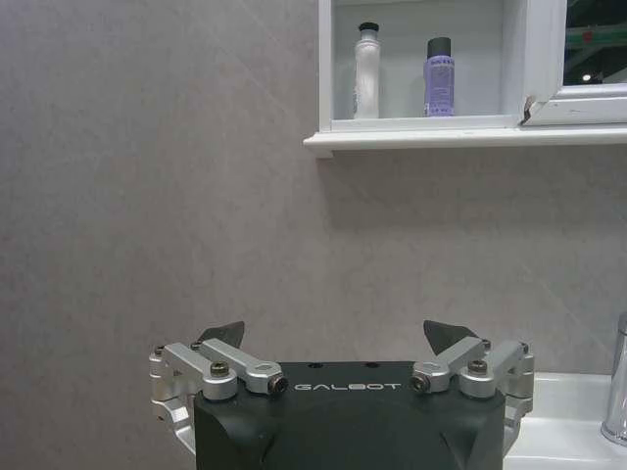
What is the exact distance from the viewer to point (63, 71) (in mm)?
703

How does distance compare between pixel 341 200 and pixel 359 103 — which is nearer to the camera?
pixel 359 103

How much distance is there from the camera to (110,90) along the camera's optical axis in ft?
2.28

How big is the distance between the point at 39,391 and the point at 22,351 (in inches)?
3.48

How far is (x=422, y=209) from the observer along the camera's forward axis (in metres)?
0.64

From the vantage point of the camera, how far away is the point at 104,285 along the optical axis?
73.0cm

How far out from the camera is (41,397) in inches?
30.35

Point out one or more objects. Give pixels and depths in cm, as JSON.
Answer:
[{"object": "white bottle", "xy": [367, 71], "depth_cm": 56.7}]

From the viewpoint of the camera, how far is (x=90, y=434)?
2.515 feet

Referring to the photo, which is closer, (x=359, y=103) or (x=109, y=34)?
(x=359, y=103)

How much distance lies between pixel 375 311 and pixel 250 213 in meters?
0.28

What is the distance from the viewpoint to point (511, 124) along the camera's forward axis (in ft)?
1.69

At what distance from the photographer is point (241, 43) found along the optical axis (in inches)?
25.86

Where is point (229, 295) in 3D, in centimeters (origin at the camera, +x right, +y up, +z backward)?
(-15.5, -10.1, -70.1)

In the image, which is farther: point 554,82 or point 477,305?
point 477,305

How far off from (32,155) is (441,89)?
740mm

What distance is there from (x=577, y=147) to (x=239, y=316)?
24.73 inches

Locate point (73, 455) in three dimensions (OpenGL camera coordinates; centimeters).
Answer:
(-49.1, -43.9, -77.7)
